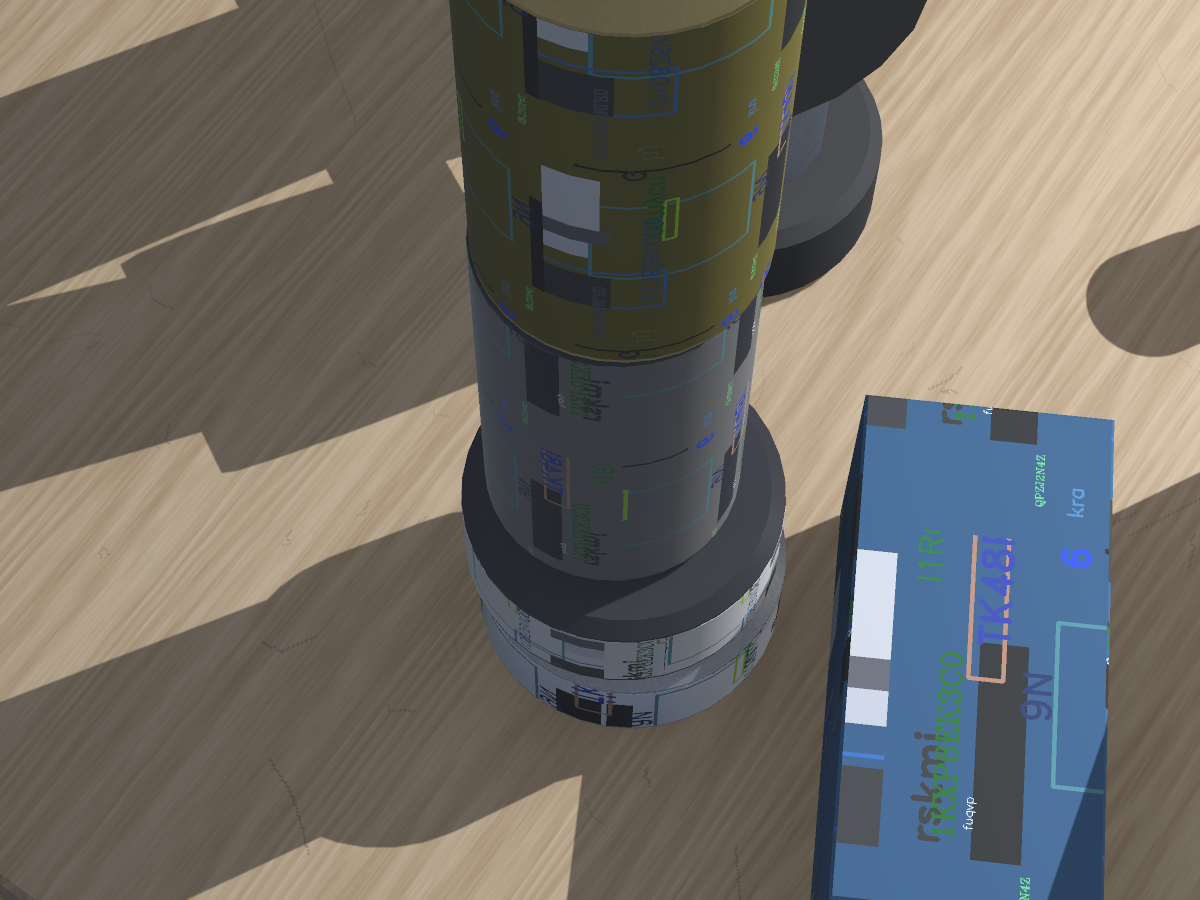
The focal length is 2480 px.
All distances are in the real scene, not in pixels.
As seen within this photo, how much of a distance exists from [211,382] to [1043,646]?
0.867 ft

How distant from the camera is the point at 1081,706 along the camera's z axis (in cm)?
61.3

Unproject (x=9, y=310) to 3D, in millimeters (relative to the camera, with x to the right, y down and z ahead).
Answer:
(-178, -42, 748)

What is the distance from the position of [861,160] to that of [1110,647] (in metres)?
0.16

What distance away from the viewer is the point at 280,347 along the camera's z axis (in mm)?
743

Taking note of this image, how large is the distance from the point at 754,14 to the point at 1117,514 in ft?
1.10

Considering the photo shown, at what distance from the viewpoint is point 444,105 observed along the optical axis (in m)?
0.78

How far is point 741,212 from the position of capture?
482 millimetres

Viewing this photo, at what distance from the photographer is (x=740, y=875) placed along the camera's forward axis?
0.67 m

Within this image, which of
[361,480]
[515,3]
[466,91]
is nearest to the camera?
[515,3]

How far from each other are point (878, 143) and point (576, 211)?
0.29m

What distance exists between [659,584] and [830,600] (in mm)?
90

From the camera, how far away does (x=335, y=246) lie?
0.76 meters

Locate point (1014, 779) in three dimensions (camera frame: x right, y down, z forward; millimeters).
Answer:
(101, 80, 604)

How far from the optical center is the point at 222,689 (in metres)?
0.69

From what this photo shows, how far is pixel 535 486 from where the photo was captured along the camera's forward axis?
1.943 feet

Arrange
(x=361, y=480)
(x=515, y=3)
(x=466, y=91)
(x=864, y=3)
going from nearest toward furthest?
(x=515, y=3) → (x=466, y=91) → (x=864, y=3) → (x=361, y=480)

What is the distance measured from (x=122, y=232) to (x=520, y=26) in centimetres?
36.3

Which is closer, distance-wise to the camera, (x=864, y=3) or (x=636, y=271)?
(x=636, y=271)

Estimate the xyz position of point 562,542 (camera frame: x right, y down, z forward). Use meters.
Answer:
(-0.009, 0.023, 0.613)

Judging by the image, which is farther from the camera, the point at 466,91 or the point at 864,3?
the point at 864,3

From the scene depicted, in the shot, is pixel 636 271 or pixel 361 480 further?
pixel 361 480

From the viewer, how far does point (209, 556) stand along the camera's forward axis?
71.2 cm
